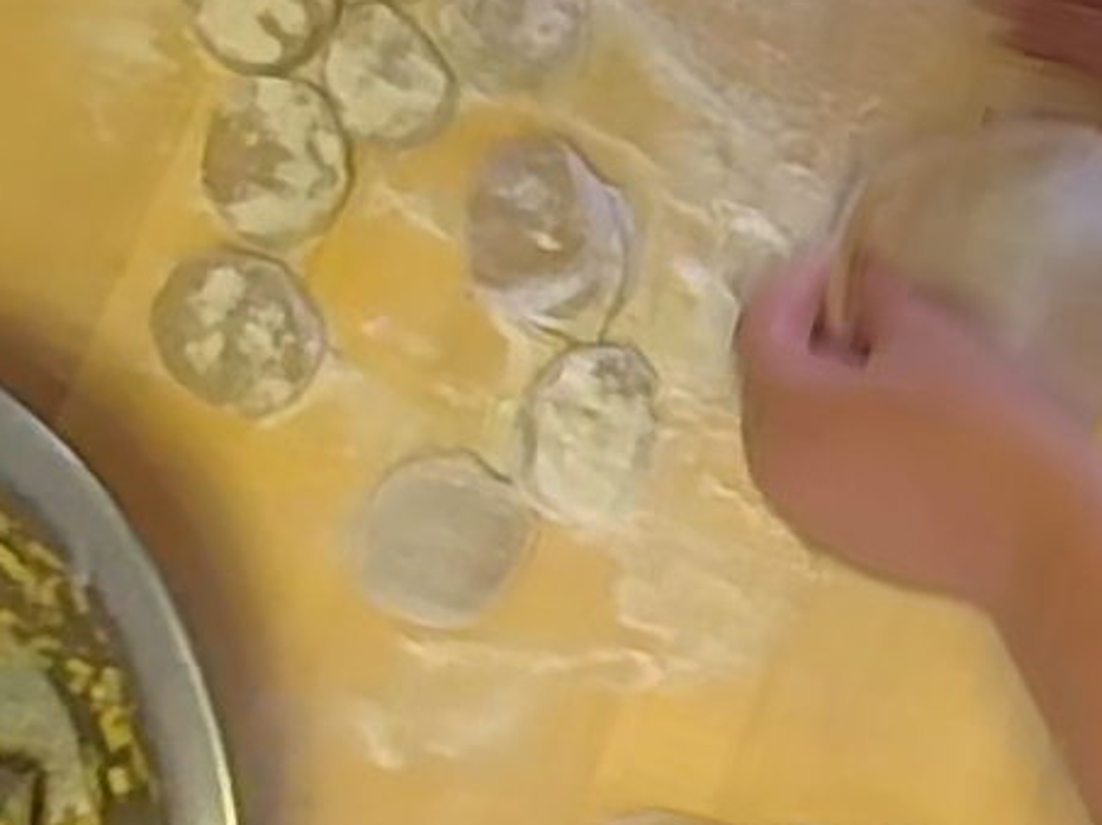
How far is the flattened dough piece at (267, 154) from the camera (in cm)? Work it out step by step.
Edge pixels: (273, 76), (273, 252)
Actual size ≈ 5.2 cm
Apparent size = 252 − 76 = 176 px
Focal length ≈ 1570 px
Distance from the camera = focal length × actual size / apparent size = 1570 × 5.2 / 176 = 46.4 cm
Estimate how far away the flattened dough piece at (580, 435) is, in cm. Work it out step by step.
Edge pixels: (588, 344), (588, 528)
Actual size ≈ 5.2 cm
Apparent size = 528 − 344 = 184 px
Distance from the camera = focal length × actual size / apparent size = 1570 × 5.2 / 184 = 44.4 cm
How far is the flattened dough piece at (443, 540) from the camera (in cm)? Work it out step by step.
Edge pixels: (356, 533), (530, 533)
Actual size ≈ 4.9 cm
Apparent size = 530 − 356 = 174 px
Distance from the camera = focal length × actual size / apparent size = 1570 × 4.9 / 174 = 44.2 cm
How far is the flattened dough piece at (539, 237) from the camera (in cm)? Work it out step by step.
Edge pixels: (549, 135), (549, 333)
Actual size ≈ 5.7 cm
Apparent size = 333 − 135 = 198 px
Distance from the camera = focal length × actual size / apparent size = 1570 × 5.7 / 198 = 45.2 cm
